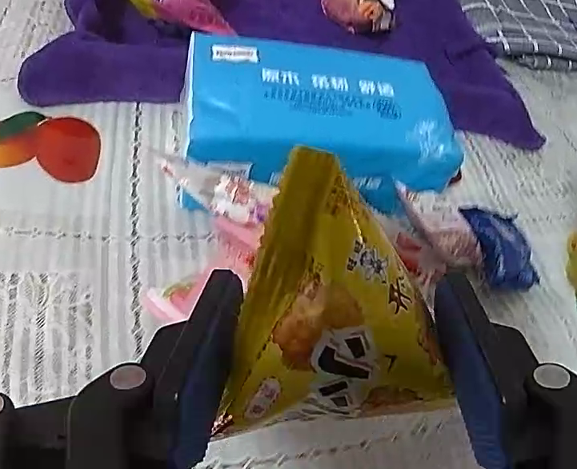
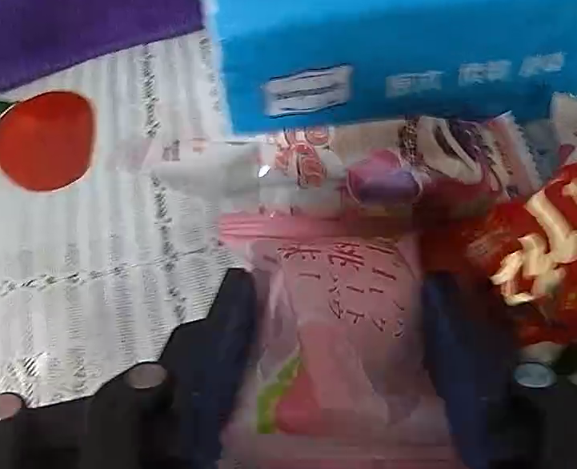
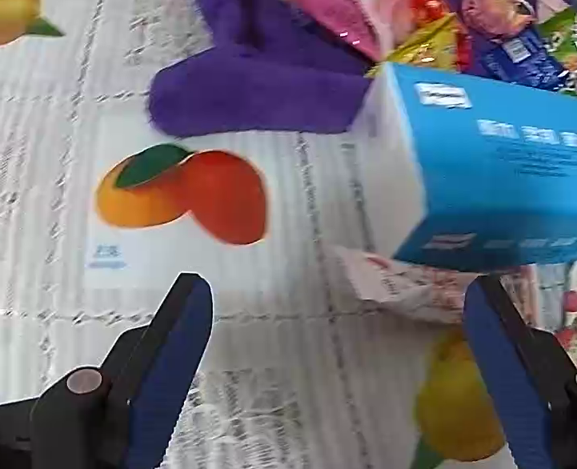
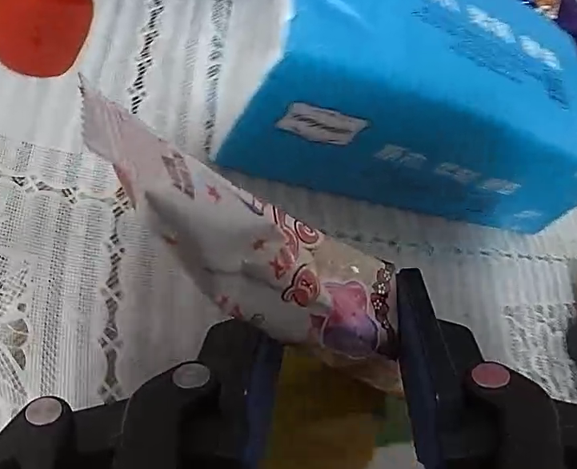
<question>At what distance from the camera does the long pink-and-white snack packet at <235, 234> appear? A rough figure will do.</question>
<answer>3 in, roughly.</answer>
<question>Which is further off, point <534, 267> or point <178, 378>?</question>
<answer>The more distant is point <534, 267>.</answer>
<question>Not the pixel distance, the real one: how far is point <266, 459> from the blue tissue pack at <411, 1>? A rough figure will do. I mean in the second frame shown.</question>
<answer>It comes to 4 in.</answer>
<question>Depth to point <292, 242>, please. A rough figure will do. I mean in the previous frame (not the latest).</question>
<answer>Roughly 9 in.</answer>
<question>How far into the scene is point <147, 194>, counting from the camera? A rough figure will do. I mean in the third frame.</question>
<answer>9 in from the camera.</answer>
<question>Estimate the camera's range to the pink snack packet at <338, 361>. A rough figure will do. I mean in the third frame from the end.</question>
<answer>That's 4 in.</answer>
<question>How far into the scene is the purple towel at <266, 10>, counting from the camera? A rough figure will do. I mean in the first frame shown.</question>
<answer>Around 15 in.</answer>
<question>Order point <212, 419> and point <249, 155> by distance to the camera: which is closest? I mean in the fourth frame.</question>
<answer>Point <212, 419> is in front.</answer>
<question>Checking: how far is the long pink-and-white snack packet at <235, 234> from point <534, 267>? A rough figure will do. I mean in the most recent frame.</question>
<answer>I get 7 in.</answer>
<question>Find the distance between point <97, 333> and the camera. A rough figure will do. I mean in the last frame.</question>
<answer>Depth: 5 in.</answer>
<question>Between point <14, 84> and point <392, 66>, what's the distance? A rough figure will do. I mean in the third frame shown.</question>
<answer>About 8 in.</answer>
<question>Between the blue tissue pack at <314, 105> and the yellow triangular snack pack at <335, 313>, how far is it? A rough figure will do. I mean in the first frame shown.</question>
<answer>Estimated: 7 in.</answer>
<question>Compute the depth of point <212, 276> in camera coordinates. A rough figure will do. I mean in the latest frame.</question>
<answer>Roughly 3 in.</answer>
